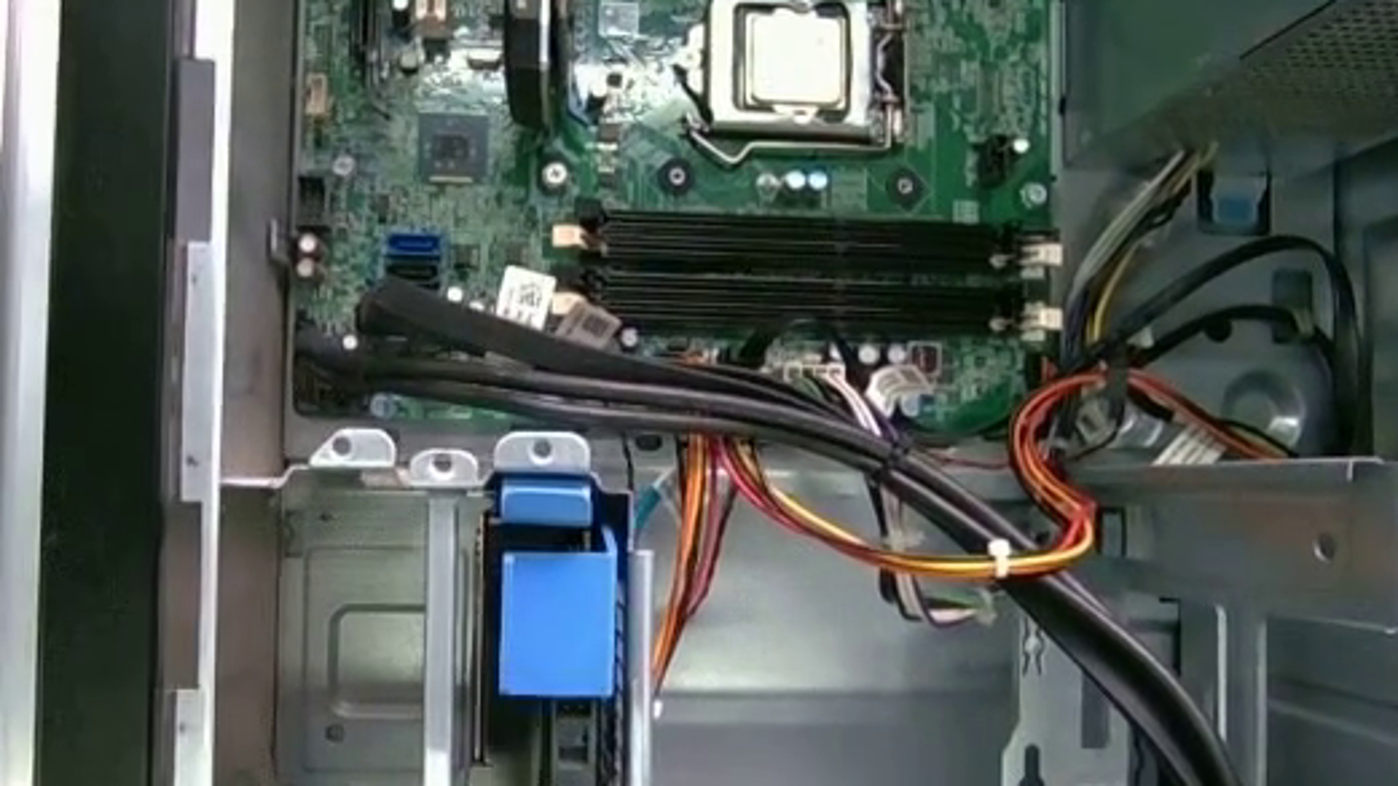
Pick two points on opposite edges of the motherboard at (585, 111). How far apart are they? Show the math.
True size: about 24.5 cm
Opposite edges: (300, 110), (1051, 115)
Apparent size = sqrt((1051 - 300)^2 + (115 - 110)^2) = 751 px
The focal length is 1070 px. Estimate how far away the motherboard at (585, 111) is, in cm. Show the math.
Depth = focal length * true size / apparent size = 1070 * 24.5 / 751 = 34.9 cm
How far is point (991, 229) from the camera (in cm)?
34.3
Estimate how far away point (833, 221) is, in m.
0.34
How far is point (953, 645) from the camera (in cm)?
36.0
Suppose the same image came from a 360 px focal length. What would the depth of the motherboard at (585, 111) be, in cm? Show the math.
Depth = focal length * true size / apparent size = 360 * 24.5 / 751 = 11.7 cm
